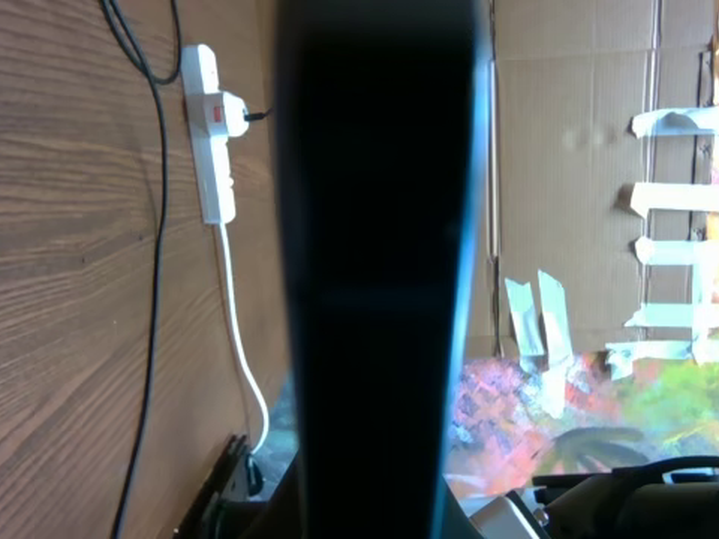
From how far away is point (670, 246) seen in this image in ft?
3.256

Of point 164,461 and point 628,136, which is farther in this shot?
point 628,136

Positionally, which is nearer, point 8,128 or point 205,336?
point 8,128

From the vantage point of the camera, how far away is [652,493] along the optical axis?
8.46 inches

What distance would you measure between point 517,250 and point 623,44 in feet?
1.447

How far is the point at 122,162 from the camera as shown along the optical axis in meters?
0.421

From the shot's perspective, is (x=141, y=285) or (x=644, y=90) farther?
(x=644, y=90)

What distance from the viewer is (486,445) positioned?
3.643ft

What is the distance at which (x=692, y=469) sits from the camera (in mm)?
261

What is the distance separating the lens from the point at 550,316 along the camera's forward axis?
1.036 metres

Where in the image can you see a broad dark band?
(370,225)

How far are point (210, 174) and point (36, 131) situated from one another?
0.864ft

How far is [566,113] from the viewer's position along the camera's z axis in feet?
3.100

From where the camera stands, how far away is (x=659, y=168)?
95.9 cm

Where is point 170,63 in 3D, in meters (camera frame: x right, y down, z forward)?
(-0.204, -0.222, 0.528)

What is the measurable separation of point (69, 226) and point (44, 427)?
0.444 feet

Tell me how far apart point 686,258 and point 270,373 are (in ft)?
2.882

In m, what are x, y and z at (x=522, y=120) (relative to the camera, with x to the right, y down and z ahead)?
(0.322, -0.295, 0.953)
